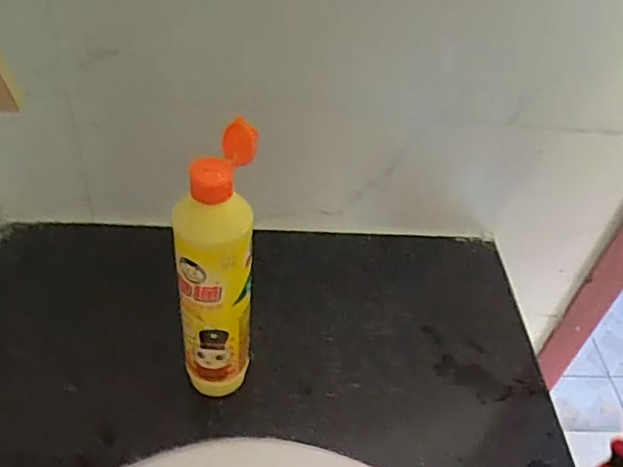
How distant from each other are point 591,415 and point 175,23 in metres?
1.320

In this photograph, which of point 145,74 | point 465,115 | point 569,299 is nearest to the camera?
point 145,74

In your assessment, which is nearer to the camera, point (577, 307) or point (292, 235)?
point (292, 235)

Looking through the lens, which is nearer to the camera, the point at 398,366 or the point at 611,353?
the point at 398,366

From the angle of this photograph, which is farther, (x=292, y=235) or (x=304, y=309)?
(x=292, y=235)

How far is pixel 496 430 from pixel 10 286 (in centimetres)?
46.4

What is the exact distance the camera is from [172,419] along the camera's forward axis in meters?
0.500

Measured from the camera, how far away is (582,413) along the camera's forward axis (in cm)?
139.6

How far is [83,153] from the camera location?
582 millimetres

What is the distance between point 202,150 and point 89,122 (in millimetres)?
104

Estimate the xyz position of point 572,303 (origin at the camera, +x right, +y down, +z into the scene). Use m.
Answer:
(0.340, 0.092, 0.795)

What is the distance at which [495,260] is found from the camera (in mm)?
676

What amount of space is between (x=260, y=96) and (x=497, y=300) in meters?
0.322

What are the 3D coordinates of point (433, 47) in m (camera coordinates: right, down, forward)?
(0.097, -0.149, 0.487)

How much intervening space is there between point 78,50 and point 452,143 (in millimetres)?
357

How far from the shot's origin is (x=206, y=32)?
0.491 meters

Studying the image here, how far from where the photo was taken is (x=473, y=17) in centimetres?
43.4

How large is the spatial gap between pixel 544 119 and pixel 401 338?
9.93 inches

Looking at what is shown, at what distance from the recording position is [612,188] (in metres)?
0.669

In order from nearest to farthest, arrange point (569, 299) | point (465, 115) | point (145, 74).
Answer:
point (145, 74) → point (465, 115) → point (569, 299)

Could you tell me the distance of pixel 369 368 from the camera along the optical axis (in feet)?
1.841

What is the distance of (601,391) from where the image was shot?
4.729ft

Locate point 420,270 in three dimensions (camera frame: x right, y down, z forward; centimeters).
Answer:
(11.6, 3.9, 65.3)
